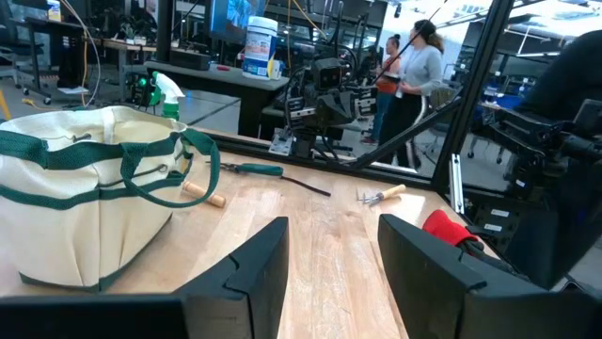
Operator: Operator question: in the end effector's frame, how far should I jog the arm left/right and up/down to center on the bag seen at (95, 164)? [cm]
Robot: left by 20.1, then down by 3.2
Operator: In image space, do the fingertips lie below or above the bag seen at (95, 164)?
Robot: below
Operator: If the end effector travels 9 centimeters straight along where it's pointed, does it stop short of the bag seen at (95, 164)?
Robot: yes
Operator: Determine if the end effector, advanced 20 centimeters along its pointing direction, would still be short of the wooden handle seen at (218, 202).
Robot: yes
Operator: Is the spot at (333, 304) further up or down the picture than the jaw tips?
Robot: down
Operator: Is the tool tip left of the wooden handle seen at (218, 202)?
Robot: no
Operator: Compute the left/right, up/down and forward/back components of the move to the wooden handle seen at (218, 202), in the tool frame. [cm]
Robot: left by 14.7, then down by 15.6, then forward by 34.4
